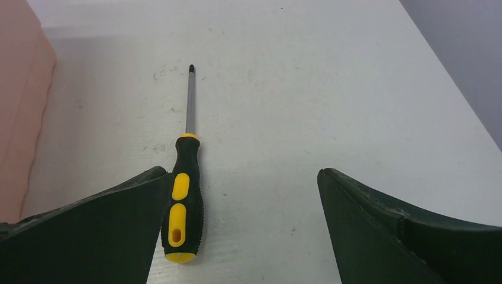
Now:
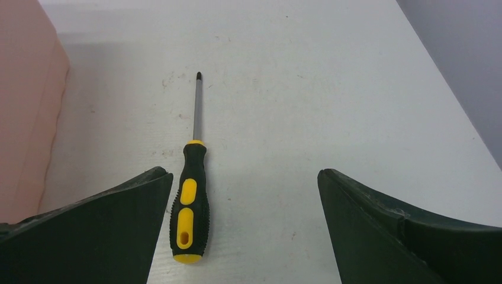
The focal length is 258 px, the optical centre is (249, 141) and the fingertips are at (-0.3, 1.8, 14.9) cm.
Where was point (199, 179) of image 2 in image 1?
[192, 173]
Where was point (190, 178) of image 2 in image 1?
[183, 172]
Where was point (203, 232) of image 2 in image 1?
[197, 229]
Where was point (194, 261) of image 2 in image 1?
[187, 260]
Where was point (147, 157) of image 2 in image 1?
[137, 152]
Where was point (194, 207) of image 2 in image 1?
[187, 202]
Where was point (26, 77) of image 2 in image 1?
[7, 69]
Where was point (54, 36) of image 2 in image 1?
[39, 30]
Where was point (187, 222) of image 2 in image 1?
[179, 218]
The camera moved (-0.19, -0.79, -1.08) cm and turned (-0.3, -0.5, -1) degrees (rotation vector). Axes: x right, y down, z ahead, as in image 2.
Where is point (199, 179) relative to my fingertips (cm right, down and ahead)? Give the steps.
In image 1: (192, 173)
Lens distortion: small
Corrected for the turn = (192, 173) rotated by (0.3, 0.5, 1) degrees = (194, 171)
Shift in y = 171 - 179 = -8 px, too small to triangulate
Depth ≈ 21.5 cm
Right of the camera = (x - centre x) × depth / focal length = (199 - 249) × 21.5 / 258 = -4.2 cm
Down from the camera = (y - centre y) × depth / focal length = (179 - 141) × 21.5 / 258 = 3.2 cm
From the fingertips = (right, down, depth) - fingertips = (-4.2, 3.2, 21.5) - (-0.3, 1.8, 14.9) = (-3.9, 1.4, 6.6) cm
If I closed now, would that point be between the fingertips? no
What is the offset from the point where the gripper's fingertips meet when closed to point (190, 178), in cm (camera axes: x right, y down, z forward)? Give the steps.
In image 1: (183, 172)
Lens distortion: small
Corrected for the turn = (183, 172) rotated by (0.3, 0.5, 1) degrees = (185, 169)
Shift in y = 169 - 178 = -9 px, too small to triangulate
Depth ≈ 21.3 cm
Right of the camera = (x - centre x) × depth / focal length = (190 - 249) × 21.3 / 258 = -4.9 cm
Down from the camera = (y - centre y) × depth / focal length = (178 - 141) × 21.3 / 258 = 3.1 cm
From the fingertips = (right, down, depth) - fingertips = (-4.9, 3.1, 21.3) - (-0.3, 1.8, 14.9) = (-4.6, 1.3, 6.4) cm
If I closed now, would that point be between the fingertips? no
